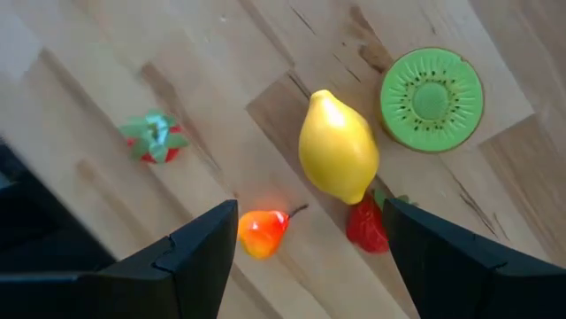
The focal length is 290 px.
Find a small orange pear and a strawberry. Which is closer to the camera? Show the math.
Small orange pear: pixel (263, 232), depth ≈ 18.6 cm
Strawberry: pixel (367, 223), depth ≈ 16.1 cm
Depths: 16.1 < 18.6
Closer: strawberry
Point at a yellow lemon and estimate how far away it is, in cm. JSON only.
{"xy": [339, 157], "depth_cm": 14.5}
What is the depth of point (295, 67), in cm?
17.2
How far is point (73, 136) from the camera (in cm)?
22.3
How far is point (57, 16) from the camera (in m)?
0.20
